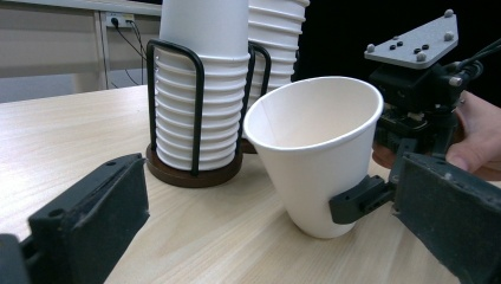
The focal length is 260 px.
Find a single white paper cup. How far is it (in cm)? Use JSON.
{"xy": [313, 152], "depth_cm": 15.1}
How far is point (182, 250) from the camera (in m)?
0.188
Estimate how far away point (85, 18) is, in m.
1.388
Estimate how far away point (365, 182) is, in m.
0.175
